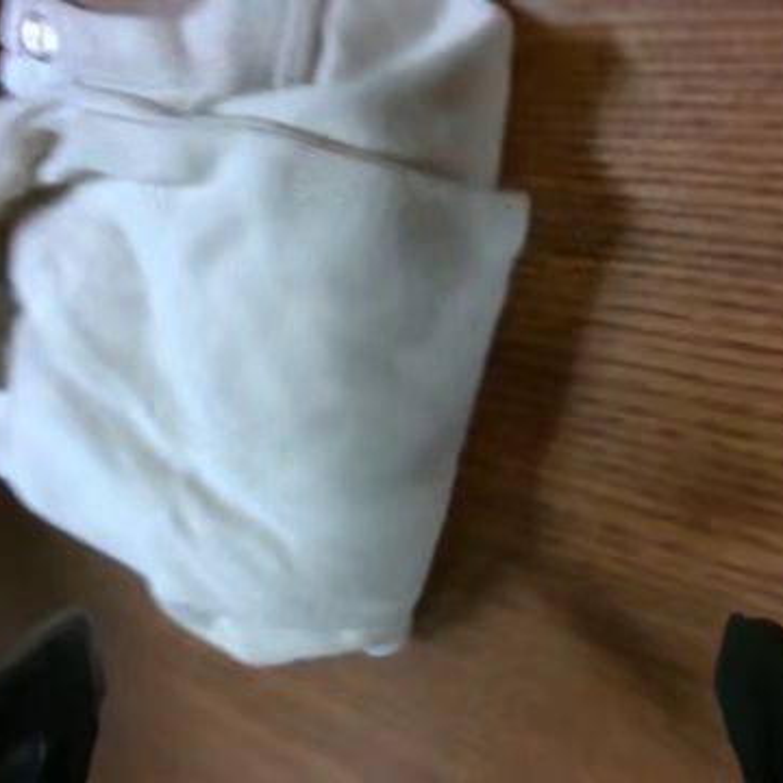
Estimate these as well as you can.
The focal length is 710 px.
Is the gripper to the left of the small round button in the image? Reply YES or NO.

NO

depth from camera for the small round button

The small round button sits about 5.0 inches away.

